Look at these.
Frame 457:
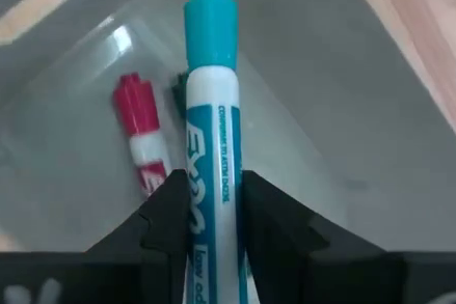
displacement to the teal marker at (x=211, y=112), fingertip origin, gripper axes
2 mm left; 26 mm up; 6 mm back
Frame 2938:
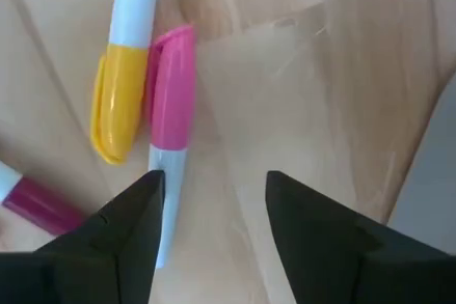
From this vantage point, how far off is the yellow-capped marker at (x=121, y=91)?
100 mm
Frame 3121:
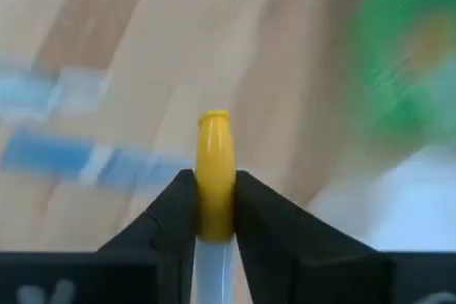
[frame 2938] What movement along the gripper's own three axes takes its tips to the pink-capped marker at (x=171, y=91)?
13 mm left; 29 mm up; 4 mm forward
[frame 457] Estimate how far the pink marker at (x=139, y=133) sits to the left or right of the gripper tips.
30 mm left
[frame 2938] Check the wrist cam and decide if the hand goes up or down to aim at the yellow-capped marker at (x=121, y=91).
up
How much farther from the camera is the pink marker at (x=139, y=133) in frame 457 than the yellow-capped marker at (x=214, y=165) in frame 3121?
61 mm
